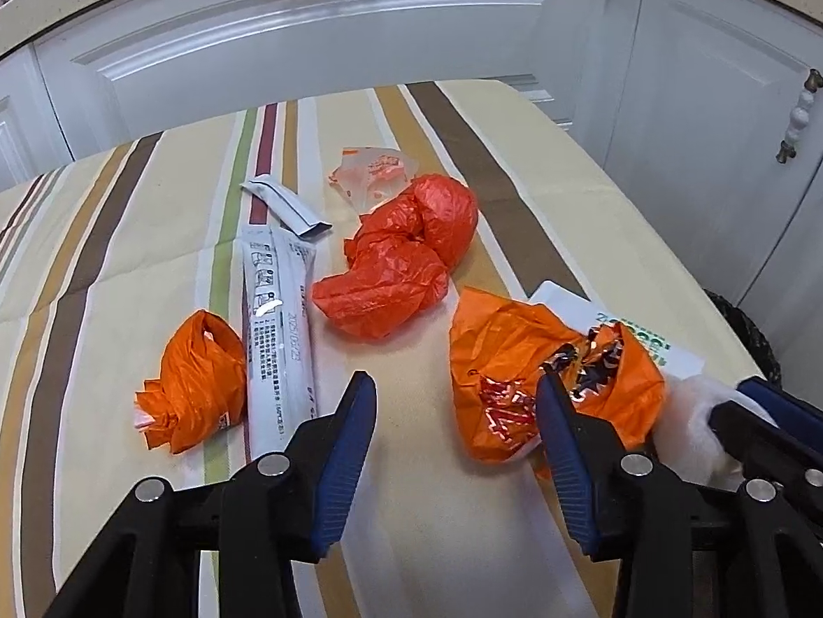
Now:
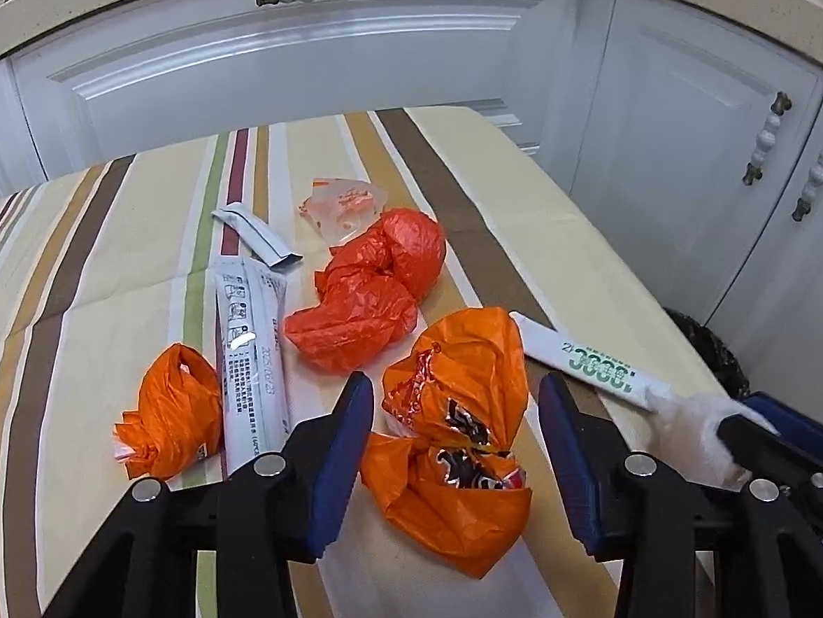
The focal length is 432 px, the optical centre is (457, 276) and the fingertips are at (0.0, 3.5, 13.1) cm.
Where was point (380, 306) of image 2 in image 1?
[410, 271]
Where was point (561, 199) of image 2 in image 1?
[596, 171]
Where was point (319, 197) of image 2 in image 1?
[348, 166]
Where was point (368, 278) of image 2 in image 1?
[398, 244]
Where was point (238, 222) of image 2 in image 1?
[267, 192]
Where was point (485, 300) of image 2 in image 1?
[517, 268]
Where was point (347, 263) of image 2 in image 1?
[376, 228]
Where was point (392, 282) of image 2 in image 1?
[423, 248]
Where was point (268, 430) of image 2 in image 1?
[292, 398]
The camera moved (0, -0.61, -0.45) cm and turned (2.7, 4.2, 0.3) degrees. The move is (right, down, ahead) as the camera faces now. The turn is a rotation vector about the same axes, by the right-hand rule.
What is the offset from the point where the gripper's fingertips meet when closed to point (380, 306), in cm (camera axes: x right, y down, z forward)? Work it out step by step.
Same point in image 1: (410, 271)
Lens distortion: small
Without the rotation = (410, 271) rotated by (-2.7, -4.2, -0.3) degrees = (378, 292)
Disparity in y = 292 − 306 = -14 px
Pixels from centre = 292 − 276 = 16 px
Depth = (focal length × move down − pixels from centre × move ahead) ÷ disparity = (432 × (-0.61) − 16 × (-0.45)) ÷ (-14) = (-263.52 − (-7.2)) ÷ (-14) = -256.32 ÷ (-14) = 18.3 cm
Right of the camera = (x − centre x) × depth ÷ focal length = (380 − 457) × 18.3 ÷ 432 = -3.3 cm
Down from the camera = (y − centre y) × depth ÷ focal length = (306 − 276) × 18.3 ÷ 432 = 1.3 cm
From the fingertips = (right, down, depth) − fingertips = (-3.3, 1.3, 18.3) − (0.0, 3.5, 13.1) = (-3.3, -2.2, 5.2) cm
Is that point where the fingertips would close? no
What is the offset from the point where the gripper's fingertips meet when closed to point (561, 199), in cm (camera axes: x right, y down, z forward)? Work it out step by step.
Same point in image 1: (596, 171)
Lens distortion: small
Without the rotation = (596, 171) rotated by (-2.7, -4.2, -0.3) degrees = (560, 194)
Disparity in y = 194 − 199 = -5 px, too small to triangulate
Depth ≈ 31.3 cm
Right of the camera ≈ 7.8 cm
Down from the camera ≈ -5.7 cm
From the fingertips = (right, down, depth) − fingertips = (7.8, -5.7, 31.3) − (0.0, 3.5, 13.1) = (7.8, -9.2, 18.2) cm
Is that point where the fingertips would close? no
